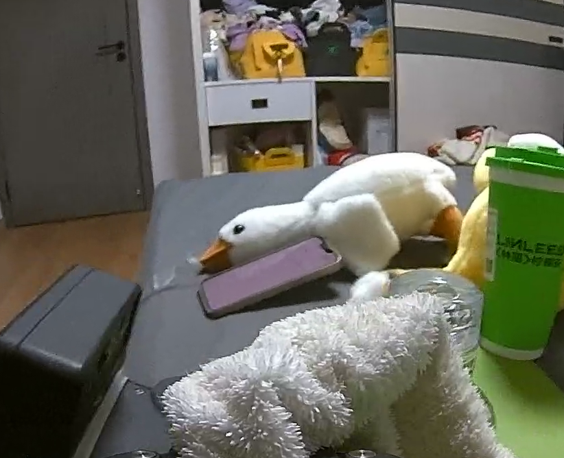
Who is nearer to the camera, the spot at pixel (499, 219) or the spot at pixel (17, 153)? The spot at pixel (499, 219).
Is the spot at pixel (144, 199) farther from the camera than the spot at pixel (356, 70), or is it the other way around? The spot at pixel (144, 199).
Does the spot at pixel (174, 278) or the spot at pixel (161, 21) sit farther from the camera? The spot at pixel (161, 21).
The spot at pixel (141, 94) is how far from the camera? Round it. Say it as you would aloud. Eight feet.
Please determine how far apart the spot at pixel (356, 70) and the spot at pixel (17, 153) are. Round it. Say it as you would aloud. Six feet.
